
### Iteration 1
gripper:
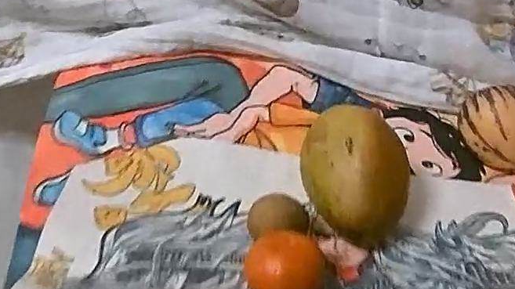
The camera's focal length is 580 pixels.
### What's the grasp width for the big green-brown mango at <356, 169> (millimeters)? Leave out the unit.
52

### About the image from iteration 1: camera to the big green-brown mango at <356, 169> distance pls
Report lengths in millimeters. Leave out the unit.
265


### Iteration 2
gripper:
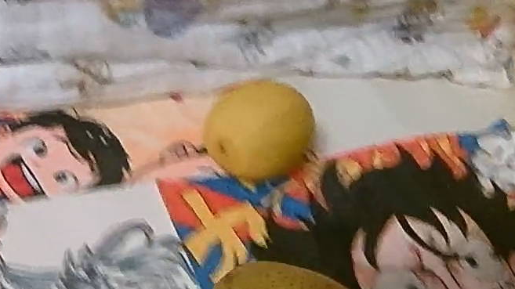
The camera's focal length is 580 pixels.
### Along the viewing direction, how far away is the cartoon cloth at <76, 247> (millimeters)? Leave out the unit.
264

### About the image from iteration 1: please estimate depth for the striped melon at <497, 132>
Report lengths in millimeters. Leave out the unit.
334

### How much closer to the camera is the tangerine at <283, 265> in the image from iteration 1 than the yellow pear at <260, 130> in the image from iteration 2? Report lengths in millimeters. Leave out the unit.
65

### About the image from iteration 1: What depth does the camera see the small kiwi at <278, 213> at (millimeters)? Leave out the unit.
260

